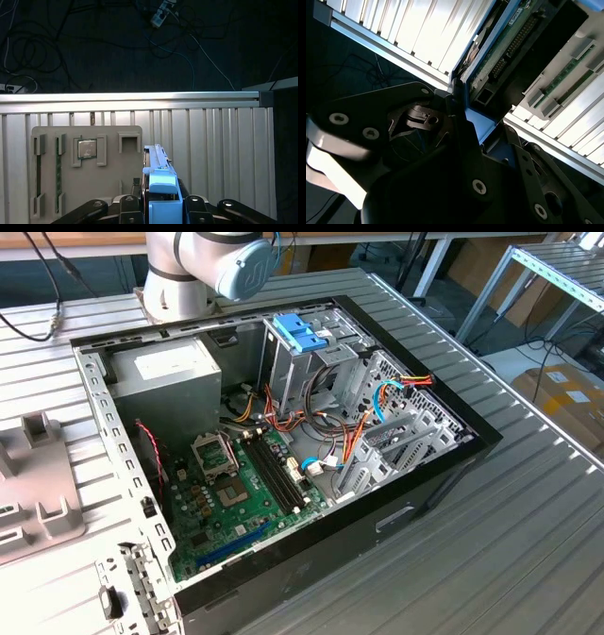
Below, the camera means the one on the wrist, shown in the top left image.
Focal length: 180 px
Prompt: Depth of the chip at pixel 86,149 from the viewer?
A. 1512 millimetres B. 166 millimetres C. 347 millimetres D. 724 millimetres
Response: C

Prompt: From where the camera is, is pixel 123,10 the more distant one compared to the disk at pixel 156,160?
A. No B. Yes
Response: B

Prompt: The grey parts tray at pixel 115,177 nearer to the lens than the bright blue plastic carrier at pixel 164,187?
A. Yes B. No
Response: B

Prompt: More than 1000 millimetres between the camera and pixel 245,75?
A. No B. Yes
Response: B

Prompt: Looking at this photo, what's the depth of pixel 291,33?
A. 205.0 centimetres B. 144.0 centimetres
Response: B

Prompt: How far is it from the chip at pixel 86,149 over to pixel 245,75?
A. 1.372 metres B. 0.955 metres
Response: A

